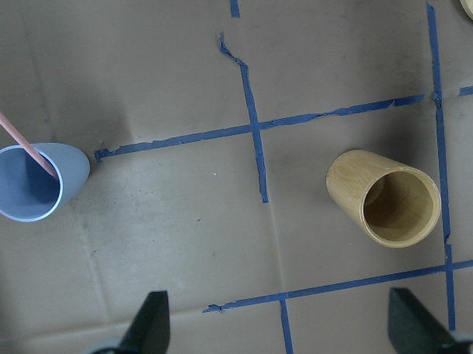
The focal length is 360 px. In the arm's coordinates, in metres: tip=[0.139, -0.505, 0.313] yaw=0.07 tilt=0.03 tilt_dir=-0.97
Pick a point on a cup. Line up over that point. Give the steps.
Cup: pixel (35, 183)
Spot straight below the gripper: (256, 183)
Error right in the image ≈ -0.260 m
Error up in the image ≈ 0.012 m
Image right, in the arm's axes = (cos(yaw), sin(yaw)) = (cos(0.07), sin(0.07)) = (0.998, 0.070)
Image up, in the arm's axes = (-sin(yaw), cos(yaw)) = (-0.070, 0.998)
Move = error right · image right + error up · image up = -0.260 · (0.998, 0.070) + 0.012 · (-0.070, 0.998) = (-0.260, -0.006) m
New position = tip + move = (0.139, -0.505) + (-0.260, -0.006) = (-0.121, -0.511) m
Distance to move = √((-0.260)² + (-0.006)²) = 0.260 m
Lined up before the move (within 0.02 m)? 0.260 ≥ 0.02, so no
